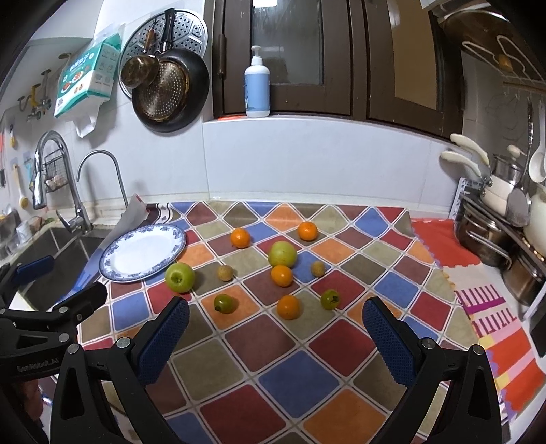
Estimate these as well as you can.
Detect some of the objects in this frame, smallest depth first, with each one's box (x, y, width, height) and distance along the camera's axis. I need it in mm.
- orange fruit: [277, 295, 24, 25]; 271 mm
- green tomato: [214, 294, 21, 20]; 277 mm
- green tomato: [320, 289, 20, 21]; 282 mm
- green apple: [165, 263, 30, 30]; 298 mm
- orange fruit: [271, 265, 22, 22]; 324 mm
- small brown fruit: [217, 265, 16, 17]; 335 mm
- small brown fruit: [311, 261, 15, 17]; 346 mm
- green apple: [268, 241, 29, 27]; 347 mm
- black frying pan: [132, 8, 78, 125]; 364 mm
- blue and white plate: [99, 224, 87, 59]; 403 mm
- orange fruit: [230, 228, 21, 20]; 409 mm
- orange fruit: [298, 221, 20, 20]; 434 mm

